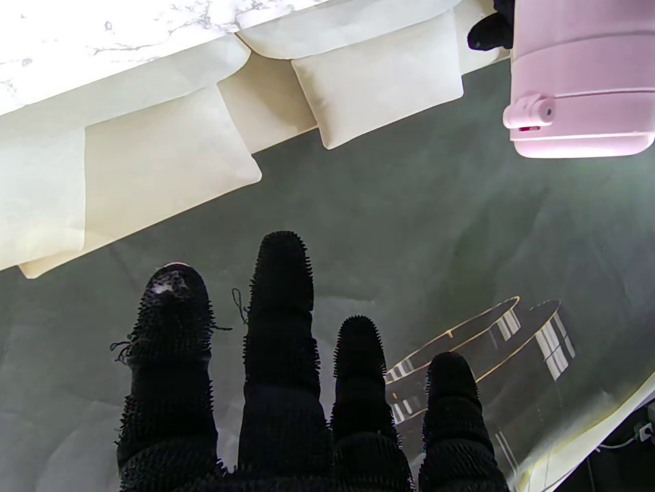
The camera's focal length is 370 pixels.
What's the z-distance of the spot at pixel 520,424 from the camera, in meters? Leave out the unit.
0.799

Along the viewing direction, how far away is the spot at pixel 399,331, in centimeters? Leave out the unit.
72.6

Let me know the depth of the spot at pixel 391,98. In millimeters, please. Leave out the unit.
662

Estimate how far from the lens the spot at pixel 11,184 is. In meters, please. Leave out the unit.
0.474

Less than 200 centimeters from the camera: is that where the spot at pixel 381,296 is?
yes

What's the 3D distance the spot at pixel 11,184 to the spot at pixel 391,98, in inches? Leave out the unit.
21.9

